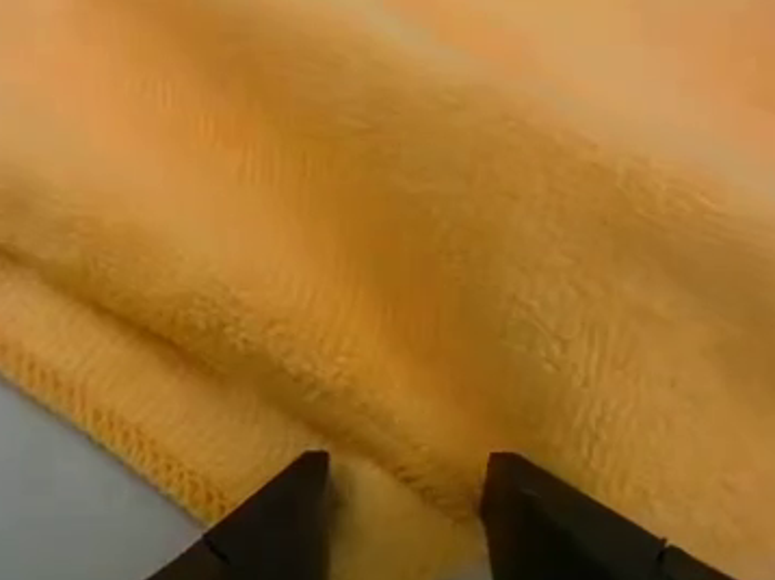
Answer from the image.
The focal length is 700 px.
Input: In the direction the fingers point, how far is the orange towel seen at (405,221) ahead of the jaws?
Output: 1.7 cm.
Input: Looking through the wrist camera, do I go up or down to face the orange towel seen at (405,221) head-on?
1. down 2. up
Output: 2
